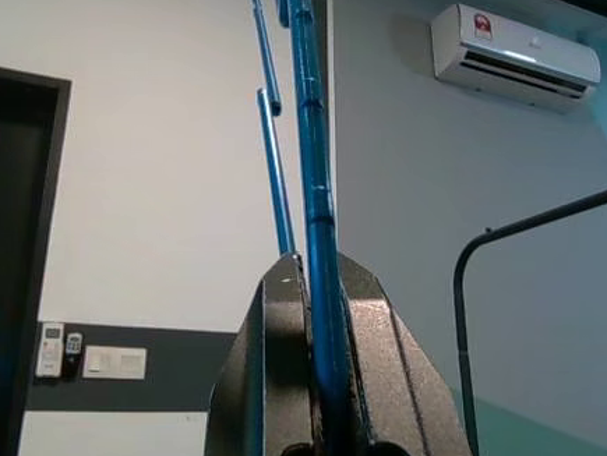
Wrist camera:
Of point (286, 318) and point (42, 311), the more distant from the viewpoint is point (42, 311).
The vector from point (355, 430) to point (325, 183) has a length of 3.4 cm.
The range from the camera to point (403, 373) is 7.5 cm.
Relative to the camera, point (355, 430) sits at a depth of 6.9 cm.
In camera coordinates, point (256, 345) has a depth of 7.8 cm.
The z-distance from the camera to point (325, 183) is 8.4 cm.
